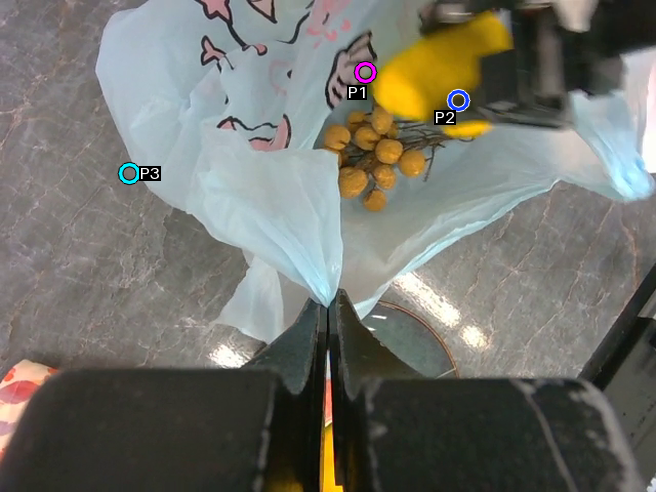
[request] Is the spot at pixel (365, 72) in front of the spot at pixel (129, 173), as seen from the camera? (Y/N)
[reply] Y
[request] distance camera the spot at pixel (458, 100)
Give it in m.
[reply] Around 0.213 m.
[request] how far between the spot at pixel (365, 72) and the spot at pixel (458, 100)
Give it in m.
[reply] I'd say 0.060 m.
